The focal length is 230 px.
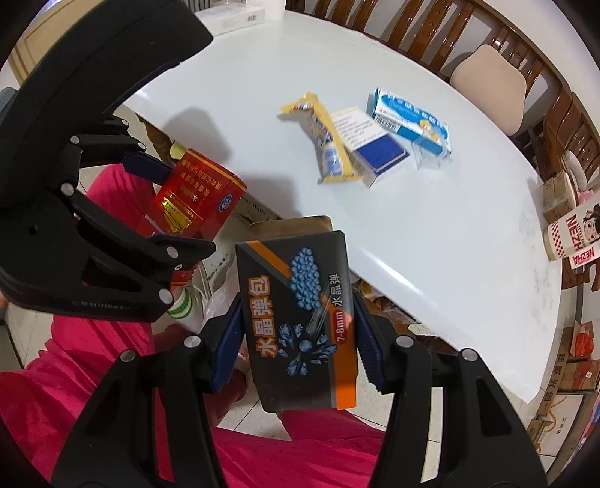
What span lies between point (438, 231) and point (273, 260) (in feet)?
0.623

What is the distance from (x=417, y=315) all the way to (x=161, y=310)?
7.86 inches

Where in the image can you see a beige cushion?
[488,79]

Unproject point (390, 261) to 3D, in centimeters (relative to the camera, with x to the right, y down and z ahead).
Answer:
(8.0, 1.8, 19.4)

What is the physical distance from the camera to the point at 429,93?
11.88 inches

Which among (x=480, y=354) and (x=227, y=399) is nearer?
(x=480, y=354)

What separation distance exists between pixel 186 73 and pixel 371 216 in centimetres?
33.4

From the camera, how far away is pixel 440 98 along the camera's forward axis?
30.4cm

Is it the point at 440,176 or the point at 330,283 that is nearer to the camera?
the point at 330,283

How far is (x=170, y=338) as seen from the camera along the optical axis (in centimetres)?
45.8

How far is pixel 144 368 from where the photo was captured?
0.061 metres

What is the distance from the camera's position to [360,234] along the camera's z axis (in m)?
0.199

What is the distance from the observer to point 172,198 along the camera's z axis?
14.7 cm

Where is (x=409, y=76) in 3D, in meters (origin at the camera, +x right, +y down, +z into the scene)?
(0.203, -0.304, 0.311)

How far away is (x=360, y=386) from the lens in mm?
616

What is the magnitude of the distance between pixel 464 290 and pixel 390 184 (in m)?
0.138

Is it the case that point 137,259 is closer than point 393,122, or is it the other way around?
point 137,259

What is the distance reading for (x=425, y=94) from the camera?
0.297 metres

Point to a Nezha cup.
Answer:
(569, 232)
